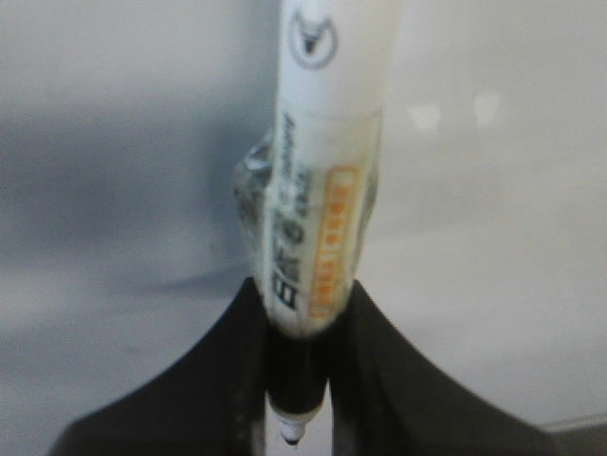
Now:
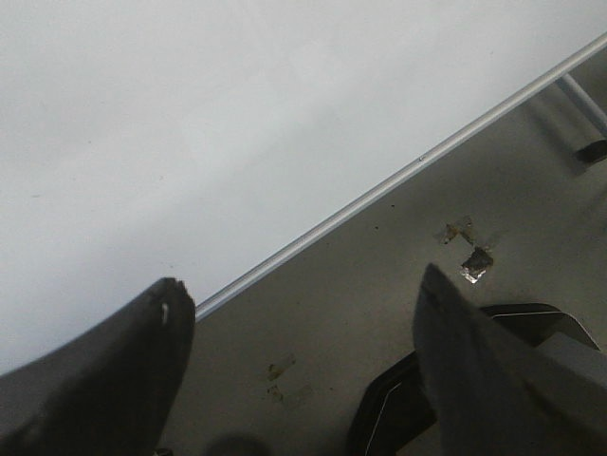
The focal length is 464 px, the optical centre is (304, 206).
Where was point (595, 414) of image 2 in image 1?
on the gripper
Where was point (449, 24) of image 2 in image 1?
out of view
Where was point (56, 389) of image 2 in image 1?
on the gripper
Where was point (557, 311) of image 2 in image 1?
out of view
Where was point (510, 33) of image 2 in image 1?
out of view
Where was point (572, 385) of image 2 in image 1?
on the gripper
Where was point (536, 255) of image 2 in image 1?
out of view
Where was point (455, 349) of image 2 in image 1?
on the gripper
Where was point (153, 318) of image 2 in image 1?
on the gripper
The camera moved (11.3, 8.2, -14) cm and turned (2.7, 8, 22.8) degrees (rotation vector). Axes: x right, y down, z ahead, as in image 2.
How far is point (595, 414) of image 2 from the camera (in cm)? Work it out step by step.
In image 1: it moves with the camera, so can't triangulate
Depth ≈ 6.4 cm
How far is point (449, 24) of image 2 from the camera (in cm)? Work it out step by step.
In image 1: out of view, so can't triangulate
Depth ≈ 37.4 cm
